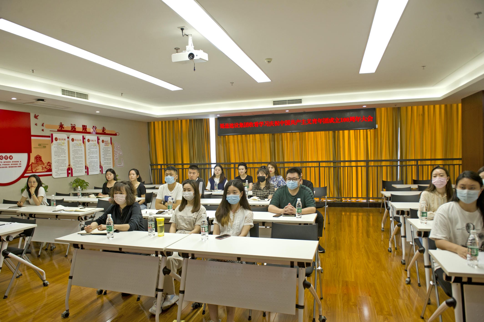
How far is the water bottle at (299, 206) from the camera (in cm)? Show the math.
Opposite edges: (298, 197), (298, 218)
Real size ~ 24.4 cm
Size in the image = 218 - 197 = 21 px
Focal length ~ 320 px
Depth = focal length * real size / size in the image = 320 * 24.4 / 21 = 371.8 cm
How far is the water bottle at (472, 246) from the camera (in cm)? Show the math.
Opposite edges: (472, 229), (472, 266)
Real size ~ 24.7 cm
Size in the image = 266 - 229 = 37 px
Depth = focal length * real size / size in the image = 320 * 24.7 / 37 = 213.6 cm
